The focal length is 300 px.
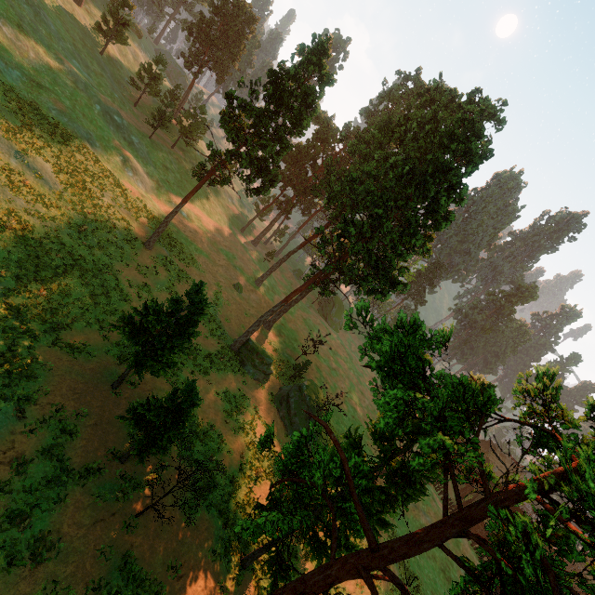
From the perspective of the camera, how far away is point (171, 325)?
16.3 meters

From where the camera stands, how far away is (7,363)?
1511 cm

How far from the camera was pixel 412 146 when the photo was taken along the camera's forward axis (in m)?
29.8

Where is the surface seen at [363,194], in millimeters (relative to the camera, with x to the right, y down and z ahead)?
(5425, -8503, 24625)

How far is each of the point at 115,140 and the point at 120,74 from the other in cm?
2339

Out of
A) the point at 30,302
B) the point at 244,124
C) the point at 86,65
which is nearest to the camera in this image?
the point at 30,302

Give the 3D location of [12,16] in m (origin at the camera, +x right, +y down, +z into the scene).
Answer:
(-27.67, -27.31, 28.89)

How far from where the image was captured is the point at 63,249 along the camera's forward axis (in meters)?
22.0

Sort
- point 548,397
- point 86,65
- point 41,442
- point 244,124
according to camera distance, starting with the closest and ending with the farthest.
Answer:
point 548,397
point 41,442
point 244,124
point 86,65

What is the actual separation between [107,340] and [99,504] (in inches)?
425

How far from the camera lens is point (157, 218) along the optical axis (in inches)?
1387

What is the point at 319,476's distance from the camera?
7.23 metres

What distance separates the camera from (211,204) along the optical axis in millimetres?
52750

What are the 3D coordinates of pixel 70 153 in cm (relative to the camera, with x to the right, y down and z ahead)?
(-2086, -1318, 2730)

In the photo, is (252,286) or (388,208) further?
(252,286)

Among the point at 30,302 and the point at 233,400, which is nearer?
the point at 30,302

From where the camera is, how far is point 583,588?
16.5ft

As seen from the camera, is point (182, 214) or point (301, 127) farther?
point (182, 214)

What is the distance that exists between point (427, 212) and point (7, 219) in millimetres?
30633

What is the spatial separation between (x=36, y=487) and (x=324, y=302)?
57.5 metres

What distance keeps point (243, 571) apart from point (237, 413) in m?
10.7

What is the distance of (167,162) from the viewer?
151 ft

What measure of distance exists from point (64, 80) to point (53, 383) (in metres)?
34.6
